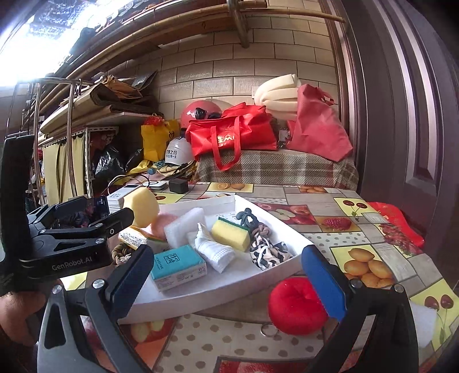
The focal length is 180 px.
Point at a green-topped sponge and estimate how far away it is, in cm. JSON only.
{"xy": [230, 233], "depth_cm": 26.8}
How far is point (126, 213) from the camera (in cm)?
15.0
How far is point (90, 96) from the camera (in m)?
0.55
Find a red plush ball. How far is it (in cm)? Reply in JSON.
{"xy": [297, 311], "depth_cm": 12.2}
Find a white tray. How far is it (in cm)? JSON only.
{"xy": [236, 283], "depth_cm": 16.7}
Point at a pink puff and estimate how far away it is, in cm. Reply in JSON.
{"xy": [163, 219], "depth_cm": 29.2}
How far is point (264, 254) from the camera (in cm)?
22.0
